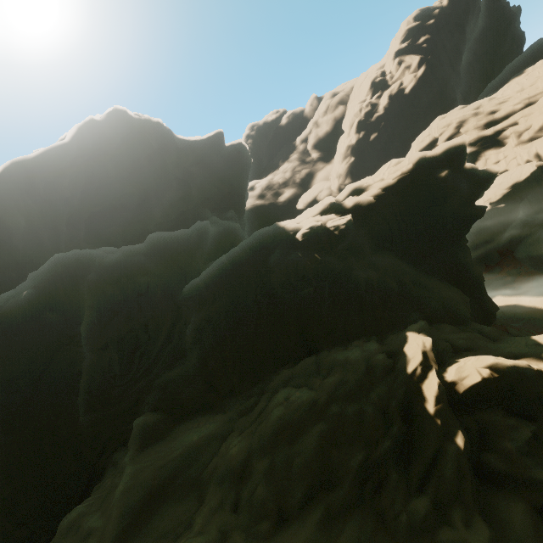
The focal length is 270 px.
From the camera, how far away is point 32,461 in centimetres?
1709

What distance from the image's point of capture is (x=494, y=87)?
164 ft

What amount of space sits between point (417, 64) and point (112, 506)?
255 feet

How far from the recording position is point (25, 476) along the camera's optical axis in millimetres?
16562

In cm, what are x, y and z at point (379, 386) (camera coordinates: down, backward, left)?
(524, -1237, -493)

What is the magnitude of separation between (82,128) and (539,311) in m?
55.9

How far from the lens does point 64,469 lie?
18.0 metres

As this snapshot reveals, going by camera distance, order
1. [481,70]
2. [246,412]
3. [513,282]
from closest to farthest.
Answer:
[246,412]
[513,282]
[481,70]

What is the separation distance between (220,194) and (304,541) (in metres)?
46.1

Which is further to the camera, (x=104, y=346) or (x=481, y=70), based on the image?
(x=481, y=70)

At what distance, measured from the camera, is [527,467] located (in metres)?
9.77

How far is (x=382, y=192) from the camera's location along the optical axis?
71.5ft

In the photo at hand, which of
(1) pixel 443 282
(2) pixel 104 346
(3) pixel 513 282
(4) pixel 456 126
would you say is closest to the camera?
(2) pixel 104 346

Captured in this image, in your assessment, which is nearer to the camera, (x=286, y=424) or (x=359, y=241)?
(x=286, y=424)

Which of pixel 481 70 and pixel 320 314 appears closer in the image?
pixel 320 314

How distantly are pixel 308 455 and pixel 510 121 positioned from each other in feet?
157

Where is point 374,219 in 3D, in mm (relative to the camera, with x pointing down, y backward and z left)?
(-4324, -22500, -8543)

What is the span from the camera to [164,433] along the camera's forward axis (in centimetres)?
1622

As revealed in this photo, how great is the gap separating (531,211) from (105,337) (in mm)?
47727

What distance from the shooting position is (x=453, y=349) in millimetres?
13953

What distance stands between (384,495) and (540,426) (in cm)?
688

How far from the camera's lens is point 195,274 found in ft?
83.1

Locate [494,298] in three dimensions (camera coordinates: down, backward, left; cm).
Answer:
(324, -3288, -2697)
